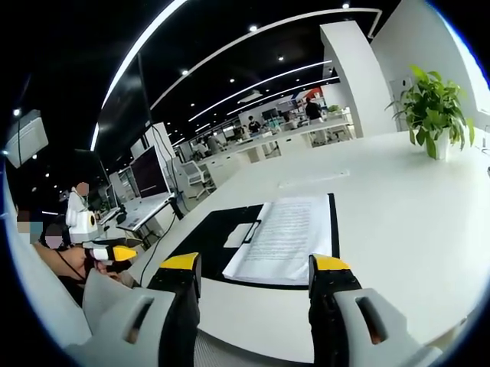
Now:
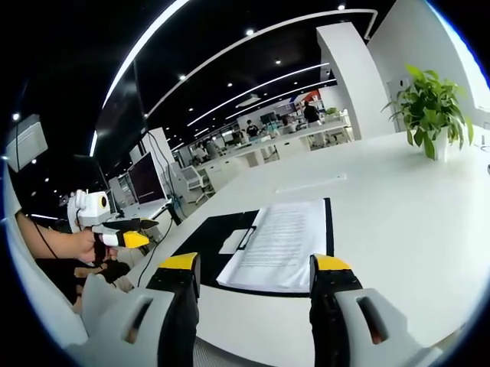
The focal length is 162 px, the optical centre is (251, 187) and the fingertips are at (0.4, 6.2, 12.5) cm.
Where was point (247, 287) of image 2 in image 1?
[253, 280]
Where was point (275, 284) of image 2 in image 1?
[281, 277]
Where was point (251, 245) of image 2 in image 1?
[256, 239]
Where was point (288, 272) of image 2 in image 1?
[294, 265]
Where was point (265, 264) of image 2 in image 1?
[271, 257]
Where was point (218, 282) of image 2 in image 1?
[224, 275]
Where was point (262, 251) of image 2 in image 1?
[268, 244]
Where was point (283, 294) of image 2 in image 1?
[290, 287]
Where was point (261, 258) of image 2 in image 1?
[267, 251]
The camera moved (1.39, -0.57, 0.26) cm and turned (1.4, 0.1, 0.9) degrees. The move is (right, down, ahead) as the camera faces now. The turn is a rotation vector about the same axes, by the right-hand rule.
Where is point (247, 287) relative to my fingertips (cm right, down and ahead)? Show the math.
In image 1: (253, 280)
Lens distortion: too large to triangulate
Depth ≈ 25.9 cm
Right of the camera ≈ -0.8 cm
Down from the camera ≈ 18.5 cm
Offset = (right, down, depth) − fingertips = (-0.8, 18.5, 25.9) − (0.4, 6.2, 12.5) = (-1.2, 12.3, 13.4) cm
Is that point where the fingertips would close? no
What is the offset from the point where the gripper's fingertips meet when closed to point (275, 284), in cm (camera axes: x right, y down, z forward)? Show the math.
In image 1: (281, 277)
Lens distortion: too large to triangulate
Depth ≈ 23.8 cm
Right of the camera ≈ 4.0 cm
Down from the camera ≈ 16.7 cm
Offset = (right, down, depth) − fingertips = (4.0, 16.7, 23.8) − (0.4, 6.2, 12.5) = (3.6, 10.5, 11.3) cm
Is that point where the fingertips would close? no
